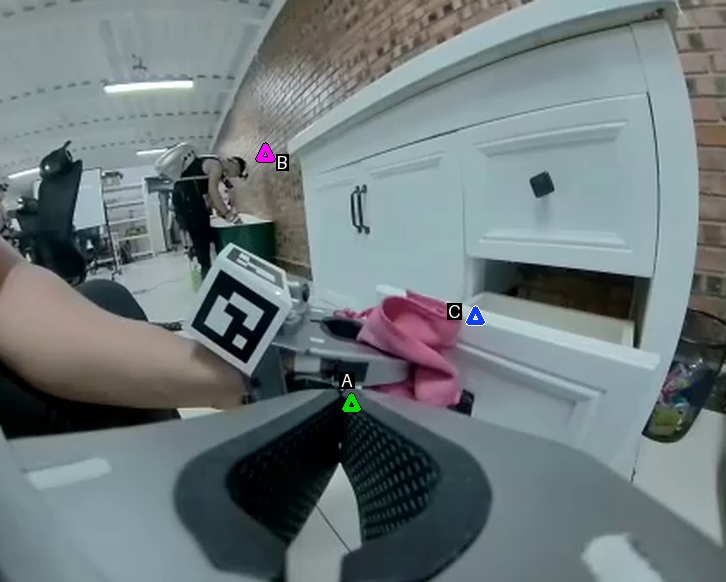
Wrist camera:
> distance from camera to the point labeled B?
2515 mm
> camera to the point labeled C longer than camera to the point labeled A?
yes
